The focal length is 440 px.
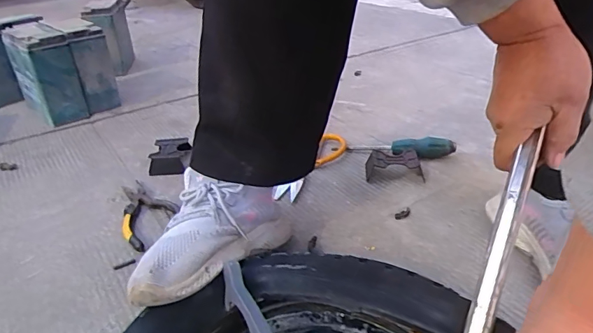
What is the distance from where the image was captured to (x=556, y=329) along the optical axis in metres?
0.231

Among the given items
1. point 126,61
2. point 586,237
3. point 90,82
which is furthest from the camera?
point 126,61

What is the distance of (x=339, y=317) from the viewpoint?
37.4 cm

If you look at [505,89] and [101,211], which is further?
[101,211]

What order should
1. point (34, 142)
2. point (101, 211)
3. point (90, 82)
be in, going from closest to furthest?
point (101, 211) < point (34, 142) < point (90, 82)

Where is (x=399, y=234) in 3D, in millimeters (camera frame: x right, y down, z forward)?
(127, 85, 544)

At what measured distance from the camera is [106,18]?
1.121m

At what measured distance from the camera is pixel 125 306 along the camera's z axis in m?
0.452

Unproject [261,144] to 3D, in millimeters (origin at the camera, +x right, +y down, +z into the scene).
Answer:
(-35, -22, 443)

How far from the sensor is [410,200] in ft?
1.987

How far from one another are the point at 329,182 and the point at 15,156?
1.821 ft

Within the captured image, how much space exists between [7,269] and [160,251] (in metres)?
0.276

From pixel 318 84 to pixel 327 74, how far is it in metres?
0.015

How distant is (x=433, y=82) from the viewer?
1.035 m

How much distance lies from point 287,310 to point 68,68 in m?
0.713

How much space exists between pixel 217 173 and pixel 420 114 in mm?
510

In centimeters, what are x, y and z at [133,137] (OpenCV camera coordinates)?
(-30.4, -5.3, 82.0)

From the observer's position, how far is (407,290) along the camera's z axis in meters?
0.364

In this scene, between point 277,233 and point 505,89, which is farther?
point 277,233

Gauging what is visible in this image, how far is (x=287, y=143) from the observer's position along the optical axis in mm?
462

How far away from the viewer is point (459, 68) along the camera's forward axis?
106.1 cm

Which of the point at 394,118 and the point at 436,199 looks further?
the point at 394,118

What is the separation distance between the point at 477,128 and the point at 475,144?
6.0 cm
